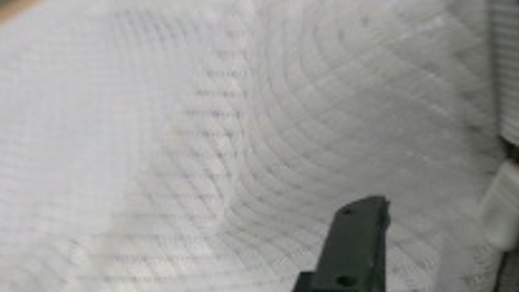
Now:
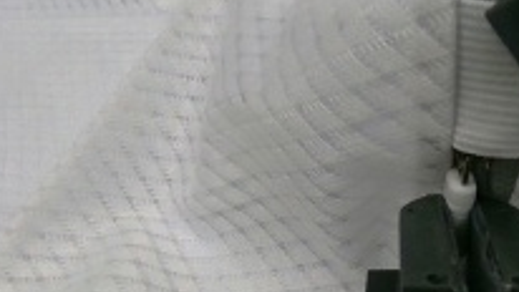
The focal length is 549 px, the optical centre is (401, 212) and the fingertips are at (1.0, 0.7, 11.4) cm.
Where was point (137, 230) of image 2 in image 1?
[201, 248]
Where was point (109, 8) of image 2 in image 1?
[177, 39]
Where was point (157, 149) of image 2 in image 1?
[210, 167]
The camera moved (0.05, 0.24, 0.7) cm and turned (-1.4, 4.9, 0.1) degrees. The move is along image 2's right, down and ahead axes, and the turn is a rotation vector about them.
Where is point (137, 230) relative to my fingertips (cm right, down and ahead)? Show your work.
Same point in image 1: (201, 248)
Lens distortion: small
Corrected for the turn = (201, 248) rotated by (1.4, -4.9, -0.1) degrees = (146, 236)
Disparity in x = 146 - 137 = 9 px, too small to triangulate
Depth ≈ 14.9 cm
Right of the camera = (x - centre x) × depth / focal length = (137 - 401) × 14.9 / 549 = -7.2 cm
Down from the camera = (y - centre y) × depth / focal length = (230 - 212) × 14.9 / 549 = 0.5 cm
Offset = (right, down, depth) - fingertips = (-7.2, 0.5, 14.9) - (1.0, 0.7, 11.4) = (-8.2, -0.2, 3.5) cm
Between the fingers? no
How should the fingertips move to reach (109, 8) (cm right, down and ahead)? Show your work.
Same point in image 1: (177, 39)
Lens distortion: small, but there's too little parallax to triangulate reliably
Depth ≈ 22.4 cm
Right of the camera = (x - centre x) × depth / focal length = (109 - 401) × 22.4 / 549 = -11.9 cm
Down from the camera = (y - centre y) × depth / focal length = (8 - 212) × 22.4 / 549 = -8.3 cm
Offset = (right, down, depth) - fingertips = (-11.9, -8.3, 22.4) - (1.0, 0.7, 11.4) = (-12.9, -9.0, 11.0) cm
Between the fingers? no
